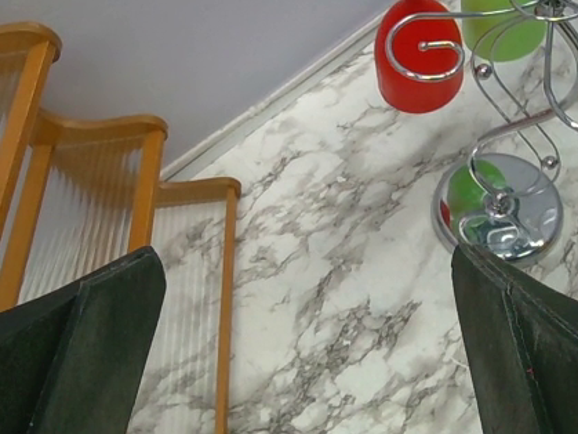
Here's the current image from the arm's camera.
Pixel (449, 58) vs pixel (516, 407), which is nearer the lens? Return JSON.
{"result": "pixel (516, 407)"}
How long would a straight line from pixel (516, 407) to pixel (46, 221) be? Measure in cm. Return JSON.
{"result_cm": 64.3}
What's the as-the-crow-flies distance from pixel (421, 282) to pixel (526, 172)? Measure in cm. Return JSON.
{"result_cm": 17.9}
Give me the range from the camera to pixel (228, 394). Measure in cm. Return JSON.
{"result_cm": 58.2}
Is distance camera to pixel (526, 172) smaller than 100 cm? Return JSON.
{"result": true}
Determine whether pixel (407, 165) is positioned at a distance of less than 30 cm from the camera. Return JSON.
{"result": false}
